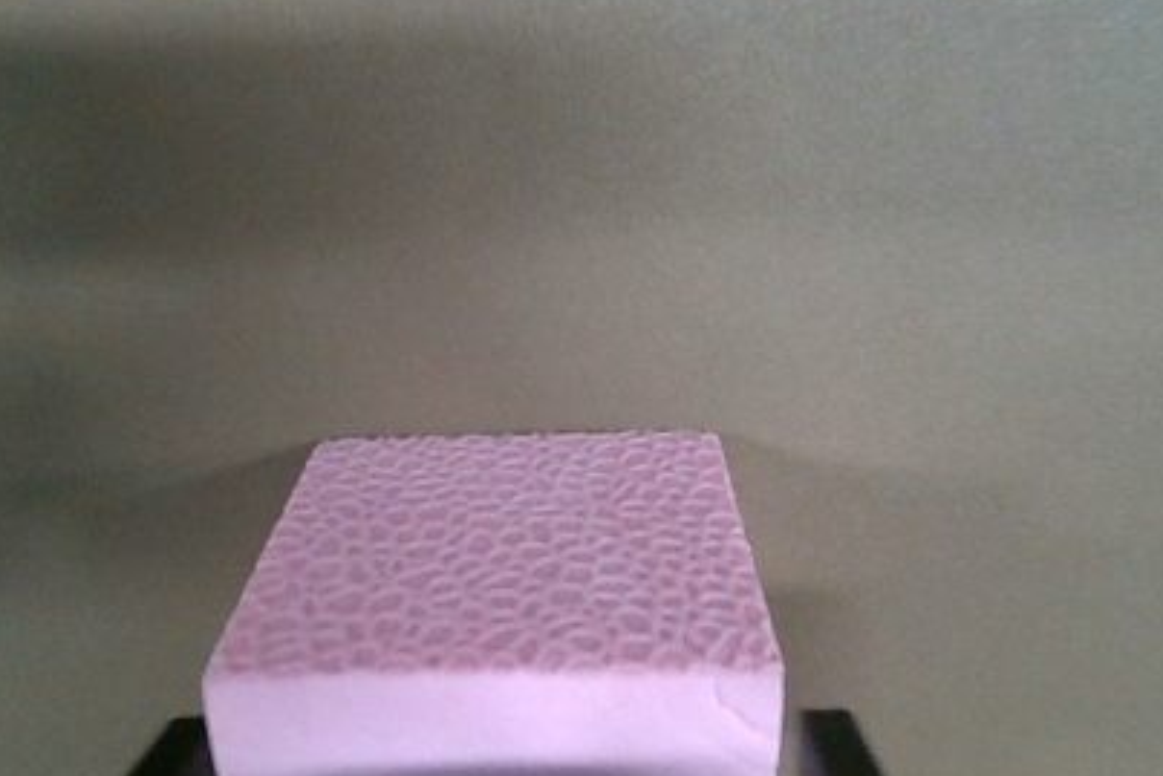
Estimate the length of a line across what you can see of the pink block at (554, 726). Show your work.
Physical span ≈ 5.7 cm
Edges: (212, 726), (780, 726)
Span in pixels = 780 − 212 = 568 px
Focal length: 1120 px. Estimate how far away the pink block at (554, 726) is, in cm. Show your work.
Depth = focal length × physical span / span in pixels = 1120 × 5.7 / 568 = 11.2 cm
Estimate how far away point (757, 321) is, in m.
0.16
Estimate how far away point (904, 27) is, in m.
0.15
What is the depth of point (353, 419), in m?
0.17
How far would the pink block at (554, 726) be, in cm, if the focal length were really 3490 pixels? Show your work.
Depth = focal length × physical span / span in pixels = 3490 × 5.7 / 568 = 35.0 cm
